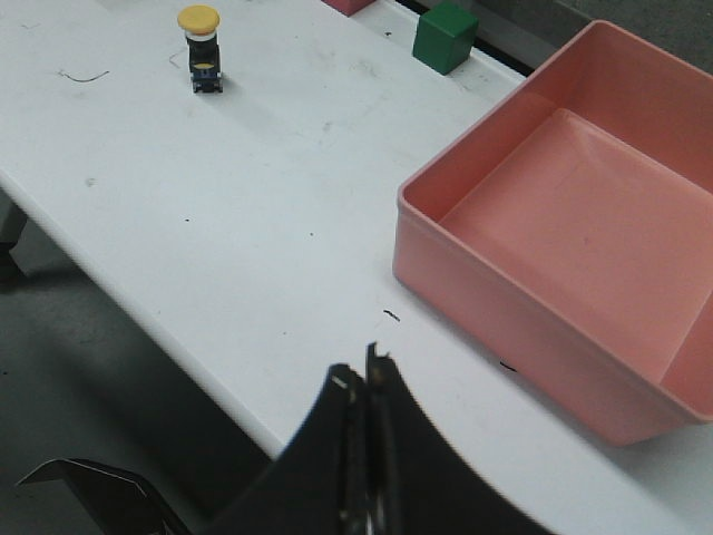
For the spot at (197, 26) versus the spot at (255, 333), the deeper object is the spot at (197, 26).
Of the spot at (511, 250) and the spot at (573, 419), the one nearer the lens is the spot at (573, 419).
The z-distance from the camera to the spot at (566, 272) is 47.6 centimetres.
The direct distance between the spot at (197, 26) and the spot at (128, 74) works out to 10.9 centimetres.
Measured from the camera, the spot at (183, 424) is 108.0 centimetres away.
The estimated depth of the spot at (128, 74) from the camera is 56.4 centimetres.
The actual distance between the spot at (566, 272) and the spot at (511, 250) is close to 4.9 centimetres.
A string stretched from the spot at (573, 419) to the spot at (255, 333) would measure 24.6 centimetres.
